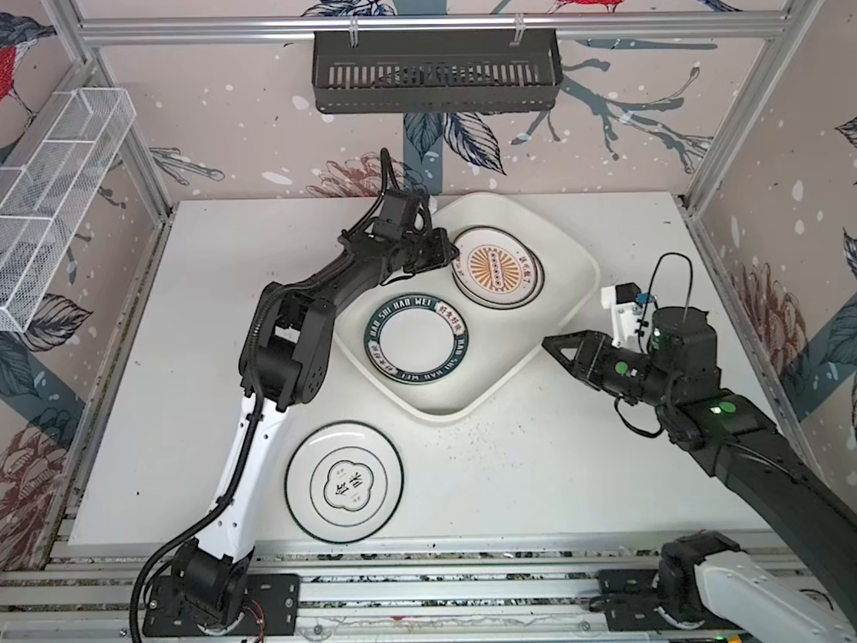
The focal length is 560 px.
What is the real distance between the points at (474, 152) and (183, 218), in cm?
65.4
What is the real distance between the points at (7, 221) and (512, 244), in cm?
84.6
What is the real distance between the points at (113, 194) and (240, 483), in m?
0.70
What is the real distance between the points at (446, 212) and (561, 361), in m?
0.43
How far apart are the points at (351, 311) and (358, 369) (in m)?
0.17
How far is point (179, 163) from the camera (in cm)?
119.1
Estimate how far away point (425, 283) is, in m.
1.08
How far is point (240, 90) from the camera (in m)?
1.07
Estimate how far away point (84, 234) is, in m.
1.00
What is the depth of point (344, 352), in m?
0.90
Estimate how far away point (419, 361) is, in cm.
95.4
